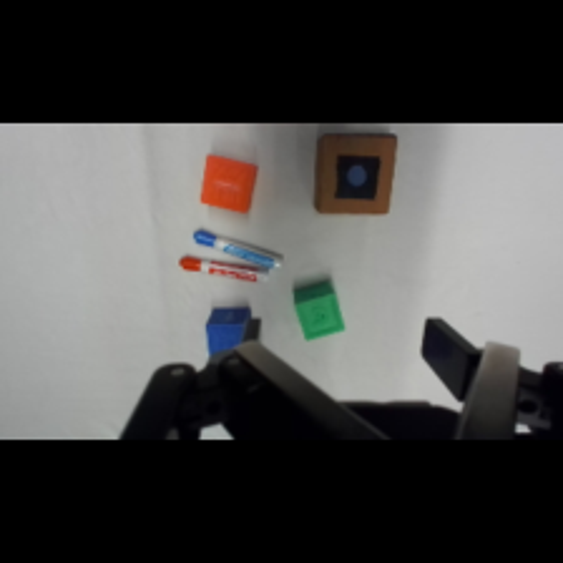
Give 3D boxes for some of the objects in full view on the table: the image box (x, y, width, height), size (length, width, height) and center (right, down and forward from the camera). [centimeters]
green cube: [294, 282, 50, 60]; [6.7, 5.6, 4.7]; [5.1, 3.8, 43.3] cm

